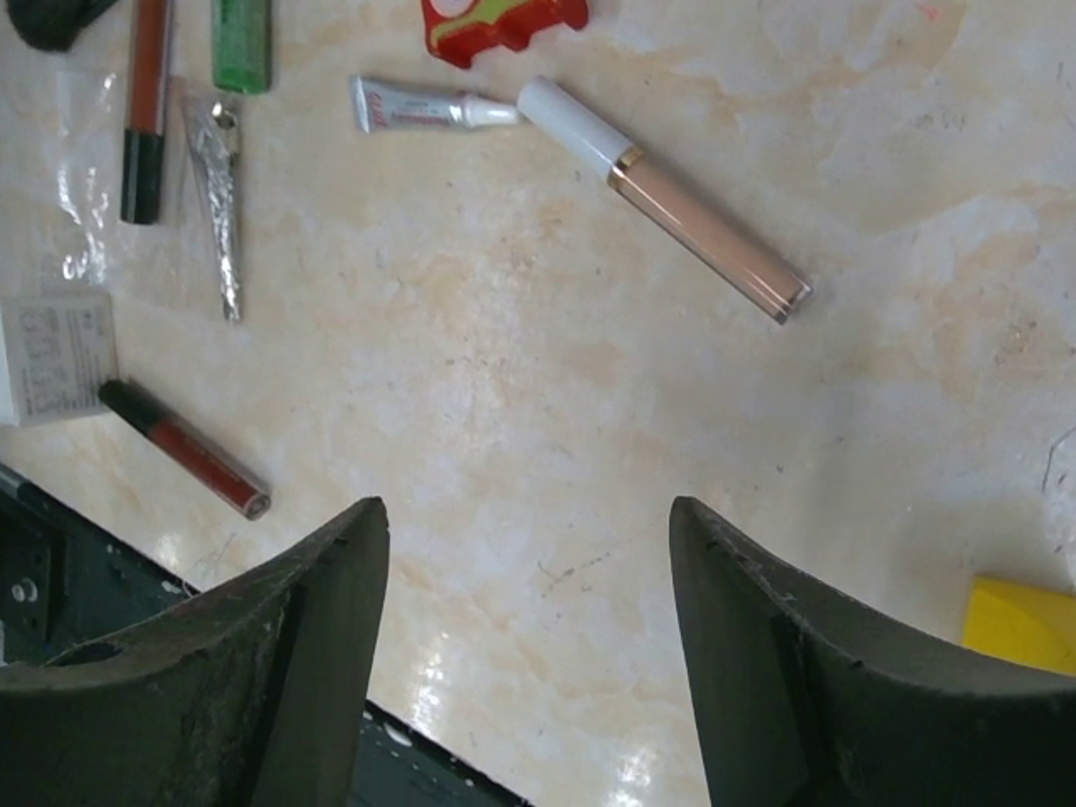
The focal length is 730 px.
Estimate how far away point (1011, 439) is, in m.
0.185
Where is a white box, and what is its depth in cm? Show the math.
Position in the image: (26, 348)
Endpoints: (24, 297), (29, 423)
Size in pixels = sqrt((29 - 24)^2 + (423 - 297)^2) = 126 px
Physical size ≈ 5.5 cm
Depth = focal length * physical size / size in pixels = 730 * 5.5 / 126 = 31.9 cm
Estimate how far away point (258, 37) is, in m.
0.265
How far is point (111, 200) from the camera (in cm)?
33.2
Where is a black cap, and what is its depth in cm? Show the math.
Position in the image: (140, 143)
Endpoints: (139, 224), (144, 133)
Size in pixels = sqrt((144 - 139)^2 + (224 - 133)^2) = 91 px
Physical size ≈ 3.8 cm
Depth = focal length * physical size / size in pixels = 730 * 3.8 / 91 = 30.5 cm
